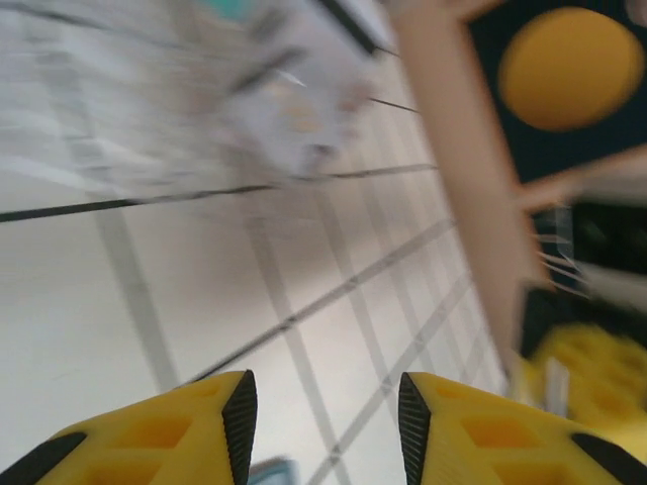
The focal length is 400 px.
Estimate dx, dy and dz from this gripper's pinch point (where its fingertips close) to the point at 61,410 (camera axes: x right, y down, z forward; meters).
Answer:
(-0.105, 0.032, 0.064)

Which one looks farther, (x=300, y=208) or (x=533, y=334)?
(x=300, y=208)

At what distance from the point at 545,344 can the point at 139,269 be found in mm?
199

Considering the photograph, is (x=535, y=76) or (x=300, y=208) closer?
(x=300, y=208)

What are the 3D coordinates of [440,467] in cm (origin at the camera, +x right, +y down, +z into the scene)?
(1.9, 3.6, 6.4)

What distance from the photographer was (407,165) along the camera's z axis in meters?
0.574

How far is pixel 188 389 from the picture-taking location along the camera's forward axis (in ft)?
0.262

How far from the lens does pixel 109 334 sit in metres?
0.181

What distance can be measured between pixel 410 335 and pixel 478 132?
0.442 metres

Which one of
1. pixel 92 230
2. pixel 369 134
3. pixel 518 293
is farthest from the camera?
pixel 518 293

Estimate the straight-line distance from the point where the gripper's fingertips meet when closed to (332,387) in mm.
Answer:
220

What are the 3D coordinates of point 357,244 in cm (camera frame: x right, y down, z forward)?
(3.5, -0.1, 39.2)

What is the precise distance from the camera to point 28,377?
6.00 inches

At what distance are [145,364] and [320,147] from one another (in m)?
0.163

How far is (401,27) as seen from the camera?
0.739m

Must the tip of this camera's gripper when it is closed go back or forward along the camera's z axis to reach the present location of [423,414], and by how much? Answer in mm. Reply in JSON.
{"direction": "back", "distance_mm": 20}

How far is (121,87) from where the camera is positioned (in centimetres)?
22.0

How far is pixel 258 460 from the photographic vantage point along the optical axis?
22.8 cm

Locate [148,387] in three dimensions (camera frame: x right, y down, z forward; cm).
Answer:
(-8.3, 6.8, 18.9)

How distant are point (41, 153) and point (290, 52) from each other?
12.6 centimetres

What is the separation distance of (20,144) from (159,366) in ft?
0.385

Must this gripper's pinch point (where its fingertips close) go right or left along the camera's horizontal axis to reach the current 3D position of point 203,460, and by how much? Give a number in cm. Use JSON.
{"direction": "left", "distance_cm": 1.9}

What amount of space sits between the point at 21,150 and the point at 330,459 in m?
0.258

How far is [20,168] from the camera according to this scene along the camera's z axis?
0.169 m

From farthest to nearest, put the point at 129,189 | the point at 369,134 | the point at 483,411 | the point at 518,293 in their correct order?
the point at 518,293 → the point at 369,134 → the point at 129,189 → the point at 483,411

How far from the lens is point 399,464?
350mm

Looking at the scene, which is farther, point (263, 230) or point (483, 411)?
point (263, 230)
